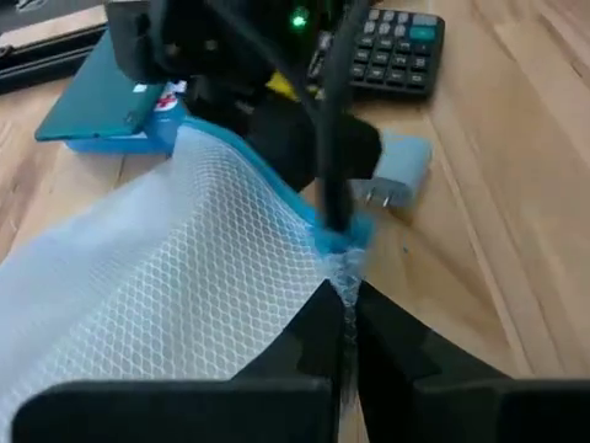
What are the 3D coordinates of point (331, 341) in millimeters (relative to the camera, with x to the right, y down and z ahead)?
(6, 21, 69)

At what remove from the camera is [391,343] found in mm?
68

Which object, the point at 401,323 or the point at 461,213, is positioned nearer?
the point at 401,323

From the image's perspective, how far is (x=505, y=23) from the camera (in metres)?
0.374

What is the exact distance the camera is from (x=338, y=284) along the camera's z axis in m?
0.101

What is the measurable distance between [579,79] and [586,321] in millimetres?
209

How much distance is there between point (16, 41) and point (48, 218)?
40.2cm

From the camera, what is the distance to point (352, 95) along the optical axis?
1.152 ft

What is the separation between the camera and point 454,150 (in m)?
0.302

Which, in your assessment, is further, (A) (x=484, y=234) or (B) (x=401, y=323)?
(A) (x=484, y=234)

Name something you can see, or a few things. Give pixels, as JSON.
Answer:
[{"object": "mesh pouch", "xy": [157, 295]}]

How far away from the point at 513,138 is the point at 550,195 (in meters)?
0.056

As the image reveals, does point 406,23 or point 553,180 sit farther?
point 406,23

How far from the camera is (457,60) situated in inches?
14.15

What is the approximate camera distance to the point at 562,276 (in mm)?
229

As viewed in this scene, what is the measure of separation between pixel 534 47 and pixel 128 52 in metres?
0.339

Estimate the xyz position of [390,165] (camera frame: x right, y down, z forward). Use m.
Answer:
(0.066, -0.039, 0.274)

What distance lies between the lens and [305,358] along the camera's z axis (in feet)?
0.206
